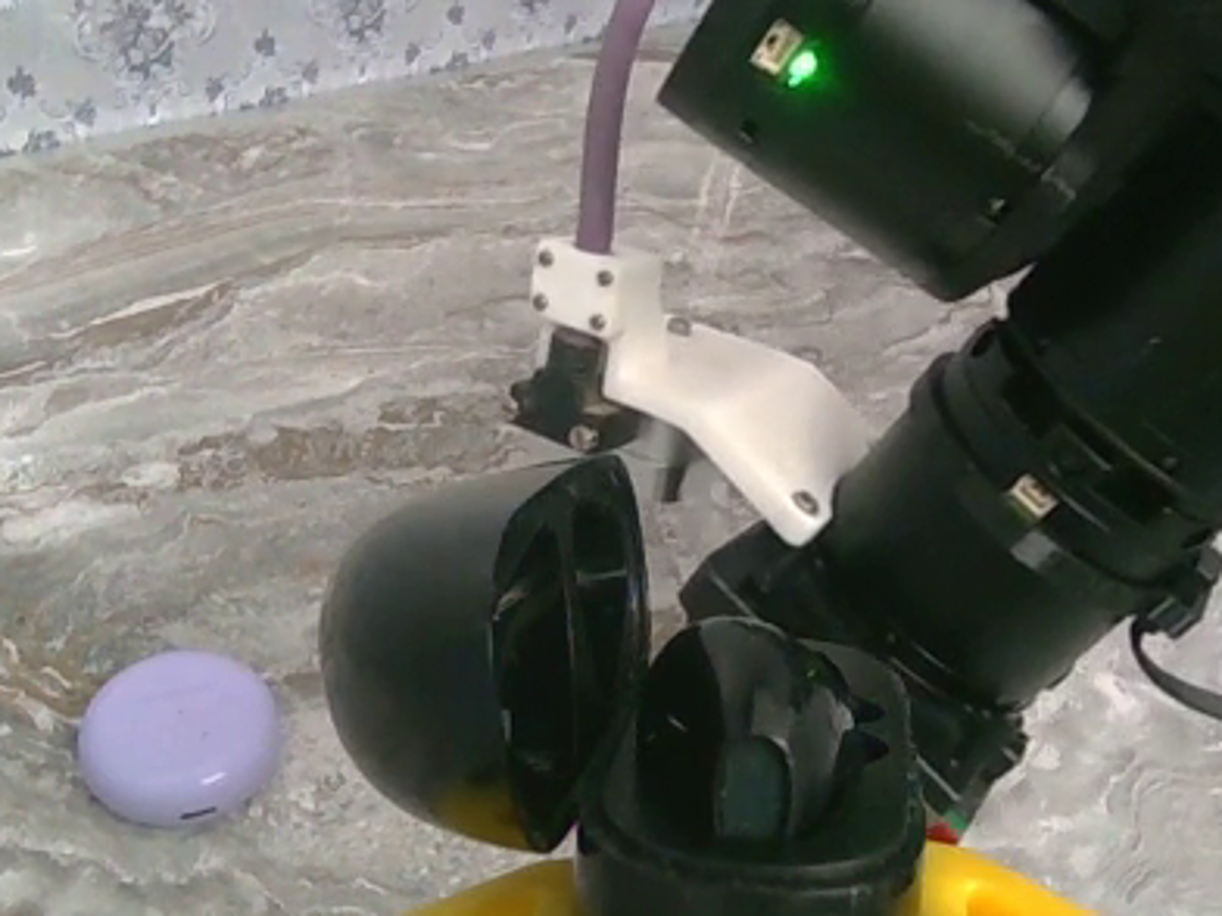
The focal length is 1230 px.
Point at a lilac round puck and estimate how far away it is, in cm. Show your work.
Location: (179, 736)
Edges: (180, 652), (180, 824)
Size in pixels = 824 - 652 = 172 px
True size ≈ 4.7 cm
Depth = focal length · true size / size in pixels = 1230 · 4.7 / 172 = 33.6 cm
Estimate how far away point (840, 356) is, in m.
0.542
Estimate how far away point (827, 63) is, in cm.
17.5
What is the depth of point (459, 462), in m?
0.439
